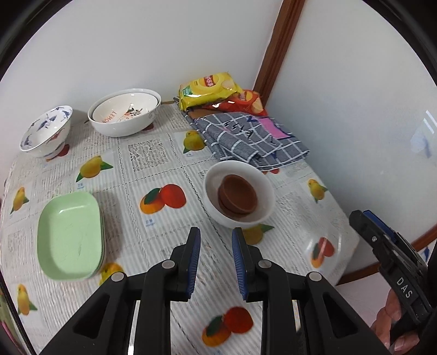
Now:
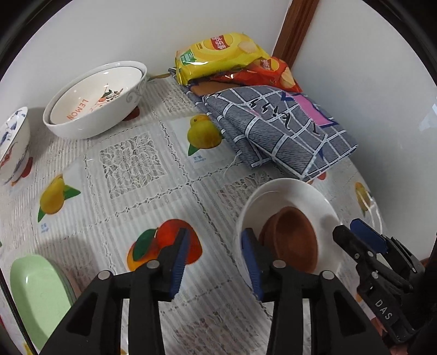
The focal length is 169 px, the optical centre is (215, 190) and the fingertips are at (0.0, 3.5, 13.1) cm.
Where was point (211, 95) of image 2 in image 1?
[200, 118]
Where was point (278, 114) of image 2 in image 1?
[243, 131]
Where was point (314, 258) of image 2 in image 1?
[254, 205]
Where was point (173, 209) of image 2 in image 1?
[171, 179]
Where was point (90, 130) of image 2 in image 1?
[121, 131]
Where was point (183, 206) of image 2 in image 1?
[178, 178]
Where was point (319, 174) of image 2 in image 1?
[272, 169]
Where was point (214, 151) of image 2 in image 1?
[199, 152]
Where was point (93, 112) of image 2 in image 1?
[122, 121]
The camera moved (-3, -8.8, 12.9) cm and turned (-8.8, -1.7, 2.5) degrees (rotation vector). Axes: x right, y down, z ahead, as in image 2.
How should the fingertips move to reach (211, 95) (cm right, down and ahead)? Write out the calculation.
Same point in image 1: (200, 118)
Lens distortion: too large to triangulate
Depth by eye ≈ 22.8 cm
Right of the camera ≈ -0.6 cm
Down from the camera ≈ -14.5 cm
Offset = (right, down, depth) - fingertips = (-0.6, -14.5, 22.8) - (0.0, 3.5, 13.1) = (-0.6, -18.0, 9.7) cm
Between the fingers? no
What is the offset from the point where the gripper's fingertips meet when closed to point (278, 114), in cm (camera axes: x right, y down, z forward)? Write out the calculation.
Same point in image 1: (243, 131)
Lens distortion: too large to triangulate
Depth by eye ≈ 24.8 cm
Right of the camera ≈ 10.5 cm
Down from the camera ≈ -12.6 cm
Offset = (right, down, depth) - fingertips = (10.5, -12.6, 24.8) - (0.0, 3.5, 13.1) = (10.5, -16.1, 11.7) cm
Between the fingers? no
